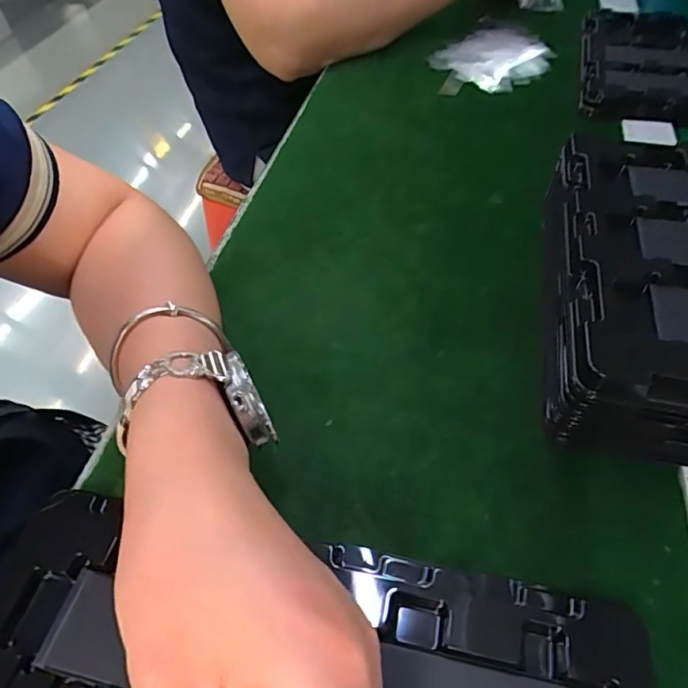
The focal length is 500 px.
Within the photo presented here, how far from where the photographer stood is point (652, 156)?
32.9cm

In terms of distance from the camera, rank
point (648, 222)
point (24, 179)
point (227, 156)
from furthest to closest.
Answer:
point (227, 156) > point (648, 222) > point (24, 179)

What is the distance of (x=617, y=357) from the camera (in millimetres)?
221

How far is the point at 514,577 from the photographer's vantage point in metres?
0.221

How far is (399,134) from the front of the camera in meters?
0.465

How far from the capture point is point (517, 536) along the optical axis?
0.233 meters

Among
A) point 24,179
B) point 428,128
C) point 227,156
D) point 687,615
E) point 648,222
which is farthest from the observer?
point 227,156

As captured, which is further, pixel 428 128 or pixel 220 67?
pixel 220 67

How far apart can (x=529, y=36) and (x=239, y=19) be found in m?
0.327

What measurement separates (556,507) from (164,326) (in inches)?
8.20

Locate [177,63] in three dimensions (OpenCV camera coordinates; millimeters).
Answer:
(-251, -423, 752)

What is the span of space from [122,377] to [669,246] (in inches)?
11.73

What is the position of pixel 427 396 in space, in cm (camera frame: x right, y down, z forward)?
(4.7, 3.0, 28.2)

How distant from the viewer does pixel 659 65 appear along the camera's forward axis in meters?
0.480

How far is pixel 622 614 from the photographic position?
0.673ft

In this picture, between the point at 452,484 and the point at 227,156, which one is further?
the point at 227,156

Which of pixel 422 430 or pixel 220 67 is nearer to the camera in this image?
pixel 422 430

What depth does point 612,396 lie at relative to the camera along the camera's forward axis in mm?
218

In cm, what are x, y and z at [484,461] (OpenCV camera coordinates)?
(7.3, 6.1, 25.8)

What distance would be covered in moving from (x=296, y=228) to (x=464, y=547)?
26.3 cm

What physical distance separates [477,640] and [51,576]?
0.190 m

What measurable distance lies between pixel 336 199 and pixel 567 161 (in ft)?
0.581

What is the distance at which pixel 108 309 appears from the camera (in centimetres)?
28.7
